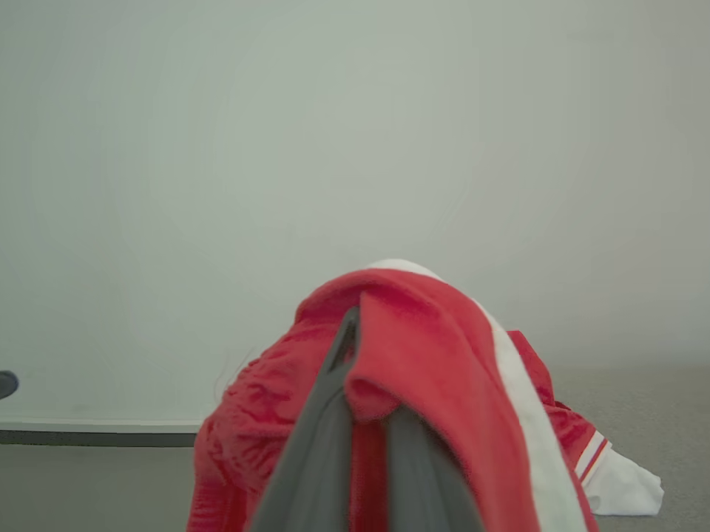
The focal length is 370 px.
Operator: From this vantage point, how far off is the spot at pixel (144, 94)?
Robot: 599 mm
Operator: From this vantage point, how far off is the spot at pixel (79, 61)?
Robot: 583 mm
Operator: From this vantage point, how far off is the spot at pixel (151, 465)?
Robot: 746 mm
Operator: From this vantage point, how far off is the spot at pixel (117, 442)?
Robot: 776 mm
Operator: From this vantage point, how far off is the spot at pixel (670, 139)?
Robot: 626 mm
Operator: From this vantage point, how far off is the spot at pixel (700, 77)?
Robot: 597 mm
